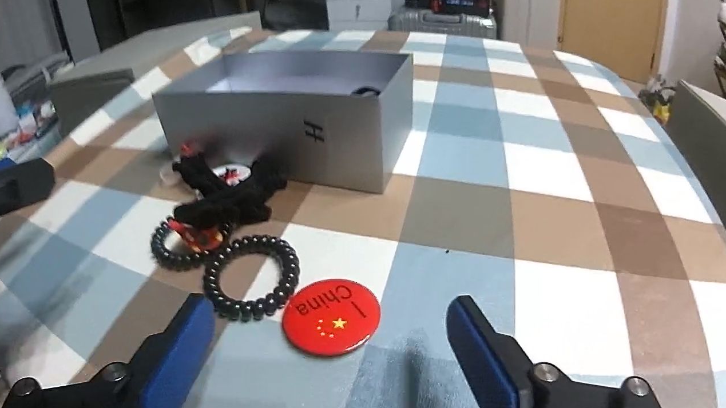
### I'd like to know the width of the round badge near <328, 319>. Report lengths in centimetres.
Roughly 4cm.

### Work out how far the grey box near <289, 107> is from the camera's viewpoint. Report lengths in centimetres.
Roughly 20cm.

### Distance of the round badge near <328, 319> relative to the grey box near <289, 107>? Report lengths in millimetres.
Roughly 124mm.

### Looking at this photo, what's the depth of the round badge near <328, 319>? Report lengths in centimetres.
Roughly 15cm.

